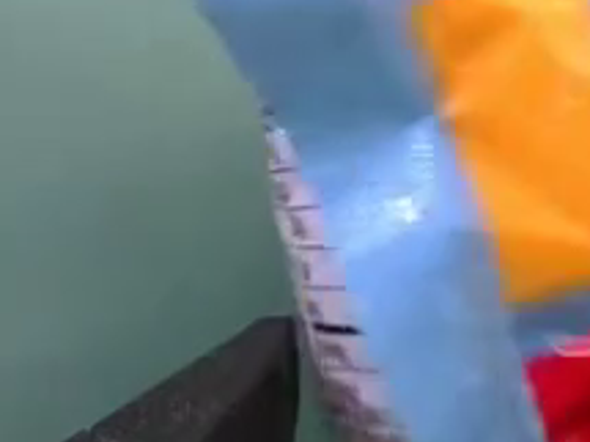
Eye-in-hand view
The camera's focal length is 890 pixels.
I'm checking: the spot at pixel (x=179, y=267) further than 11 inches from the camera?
no

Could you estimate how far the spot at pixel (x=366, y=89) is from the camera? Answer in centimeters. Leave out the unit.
8.3

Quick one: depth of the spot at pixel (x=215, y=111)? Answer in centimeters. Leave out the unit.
13.4

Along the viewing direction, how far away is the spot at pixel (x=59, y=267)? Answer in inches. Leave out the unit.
4.6

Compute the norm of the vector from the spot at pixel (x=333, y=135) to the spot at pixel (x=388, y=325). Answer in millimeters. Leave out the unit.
19

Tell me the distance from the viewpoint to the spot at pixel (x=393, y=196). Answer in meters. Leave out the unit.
0.083

